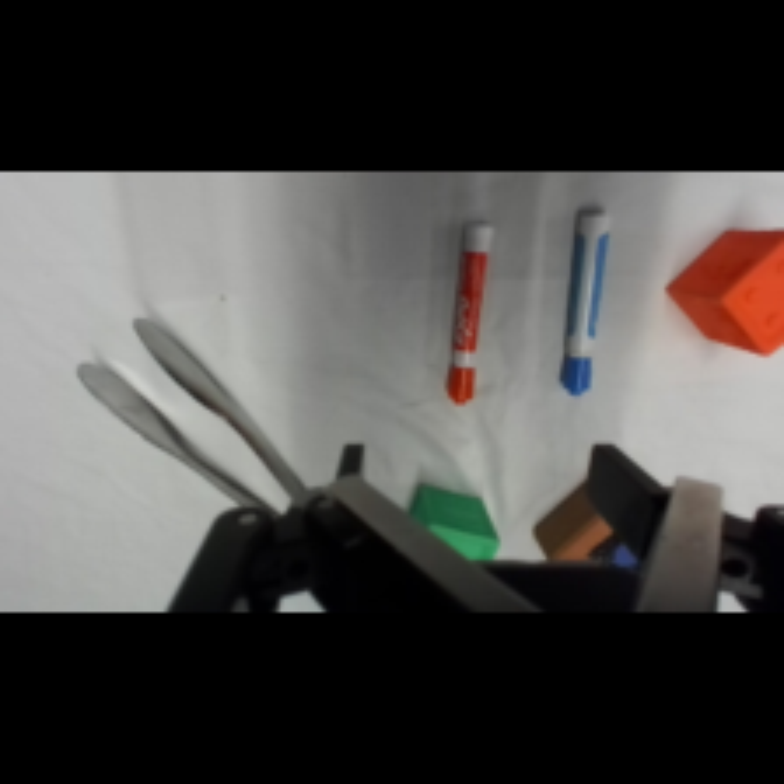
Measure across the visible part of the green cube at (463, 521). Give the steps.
Actual size ≈ 7.7 cm
Opposite edges: (417, 486), (497, 548)
Size in pixels = sqrt((497 - 417)^2 + (548 - 486)^2) = 101 px
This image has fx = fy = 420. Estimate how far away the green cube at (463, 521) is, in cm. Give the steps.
Distance from the camera = focal length * actual size / size in pixels = 420 * 7.7 / 101 = 32.0 cm
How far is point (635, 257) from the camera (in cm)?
29.6
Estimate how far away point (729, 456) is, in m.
0.352
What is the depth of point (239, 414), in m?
0.317
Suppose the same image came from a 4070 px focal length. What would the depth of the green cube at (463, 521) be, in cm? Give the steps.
Distance from the camera = focal length * actual size / size in pixels = 4070 * 7.7 / 101 = 310.3 cm
